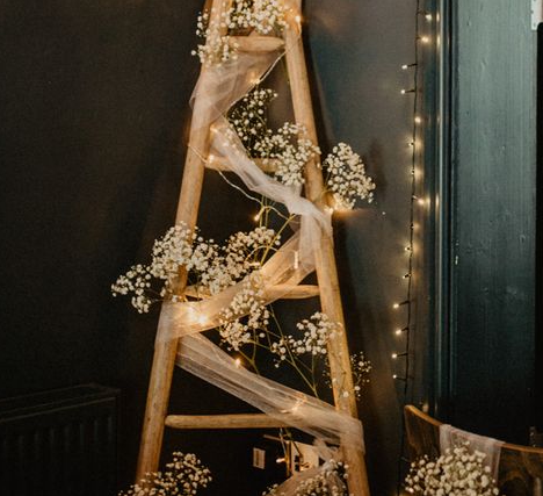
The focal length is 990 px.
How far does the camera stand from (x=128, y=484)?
3139 mm

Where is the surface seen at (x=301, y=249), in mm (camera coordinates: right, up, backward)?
(88, -4, -2941)

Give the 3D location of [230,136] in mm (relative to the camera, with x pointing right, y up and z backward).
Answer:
(-121, 329, -2957)

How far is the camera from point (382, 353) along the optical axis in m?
2.97

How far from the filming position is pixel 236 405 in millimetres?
3423

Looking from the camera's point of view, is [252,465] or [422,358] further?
[252,465]

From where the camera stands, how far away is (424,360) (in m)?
2.81

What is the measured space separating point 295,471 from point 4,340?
102 cm

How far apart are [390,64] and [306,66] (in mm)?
374

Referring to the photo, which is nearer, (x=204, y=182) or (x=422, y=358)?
(x=422, y=358)

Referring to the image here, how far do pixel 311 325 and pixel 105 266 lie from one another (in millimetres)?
684

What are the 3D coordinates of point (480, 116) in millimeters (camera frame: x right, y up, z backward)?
(604, 379, -2837)

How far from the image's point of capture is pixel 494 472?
83.7 inches

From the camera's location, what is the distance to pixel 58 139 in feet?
9.72

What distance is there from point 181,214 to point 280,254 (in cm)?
32

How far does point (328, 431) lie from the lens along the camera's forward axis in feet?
9.46

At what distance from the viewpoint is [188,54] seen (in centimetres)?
325

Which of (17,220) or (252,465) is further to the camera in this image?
(252,465)

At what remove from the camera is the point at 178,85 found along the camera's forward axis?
3229mm

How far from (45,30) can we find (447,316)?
1.42 m

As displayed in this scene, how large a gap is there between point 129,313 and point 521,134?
1.33 m
